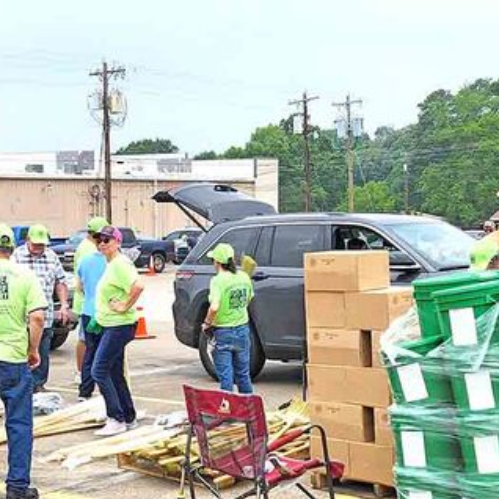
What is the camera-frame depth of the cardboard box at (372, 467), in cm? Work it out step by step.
Edges: (347, 464), (393, 464)
Actual span parallel to the image plane ~ 29.9 cm
Span in pixels = 393 - 347 = 46 px
Focal length ~ 1070 px
Depth = focal length * actual span / span in pixels = 1070 * 29.9 / 46 = 695.5 cm
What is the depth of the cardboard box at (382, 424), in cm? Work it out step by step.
Edges: (383, 408), (384, 445)
Actual span parallel to the image plane ~ 24.1 cm
Span in pixels = sqrt((384 - 383)**2 + (445 - 408)**2) = 37 px
Depth = focal length * actual span / span in pixels = 1070 * 24.1 / 37 = 696.9 cm
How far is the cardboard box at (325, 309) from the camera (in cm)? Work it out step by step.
Edges: (305, 309), (345, 309)
Actual span parallel to the image plane ~ 26.7 cm
Span in pixels = 345 - 305 = 40 px
Depth = focal length * actual span / span in pixels = 1070 * 26.7 / 40 = 714.2 cm
